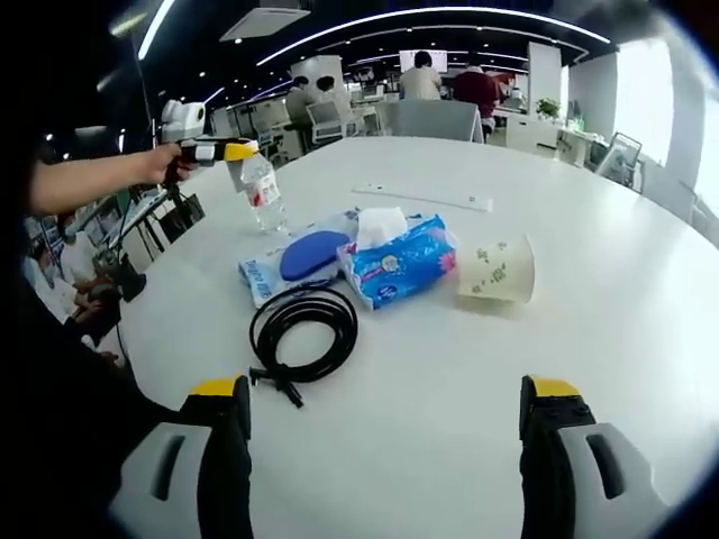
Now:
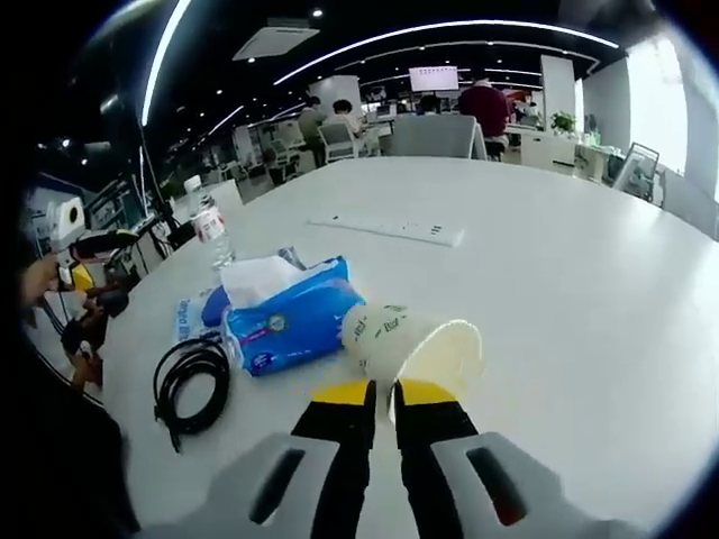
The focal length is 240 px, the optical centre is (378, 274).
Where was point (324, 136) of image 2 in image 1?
[312, 115]
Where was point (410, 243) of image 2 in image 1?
[455, 208]
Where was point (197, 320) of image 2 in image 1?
[275, 277]
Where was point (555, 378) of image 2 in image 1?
[576, 293]
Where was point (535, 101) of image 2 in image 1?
[519, 85]
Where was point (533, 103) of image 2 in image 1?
[517, 87]
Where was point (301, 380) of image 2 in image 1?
[418, 305]
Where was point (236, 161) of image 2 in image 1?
hidden
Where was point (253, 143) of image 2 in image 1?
[231, 125]
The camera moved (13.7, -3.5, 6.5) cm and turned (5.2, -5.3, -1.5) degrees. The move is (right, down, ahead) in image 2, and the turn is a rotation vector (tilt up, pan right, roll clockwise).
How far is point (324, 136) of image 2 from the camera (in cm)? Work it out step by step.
Match in image 1: (312, 115)
Lens distortion: too large to triangulate
Depth by eye ≈ 271.7 cm
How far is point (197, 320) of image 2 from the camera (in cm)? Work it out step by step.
Match in image 1: (275, 277)
Lens distortion: too large to triangulate
Depth by eye ≈ 25.8 cm
